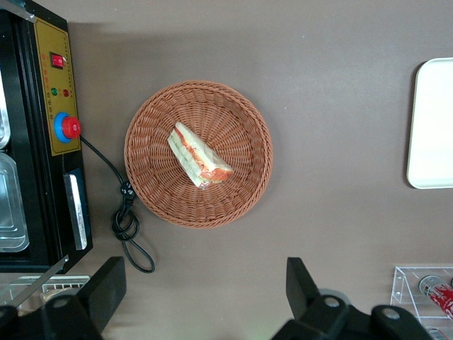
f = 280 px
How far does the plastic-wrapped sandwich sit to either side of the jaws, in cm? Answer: left by 2.9 centimetres
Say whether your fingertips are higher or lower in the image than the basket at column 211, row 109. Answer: lower
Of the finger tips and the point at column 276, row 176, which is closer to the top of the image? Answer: the point at column 276, row 176
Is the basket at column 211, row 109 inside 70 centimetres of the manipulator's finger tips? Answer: yes
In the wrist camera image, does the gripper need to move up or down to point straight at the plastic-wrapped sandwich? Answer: up
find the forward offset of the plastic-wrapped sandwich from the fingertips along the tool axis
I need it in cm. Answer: 31.6 centimetres
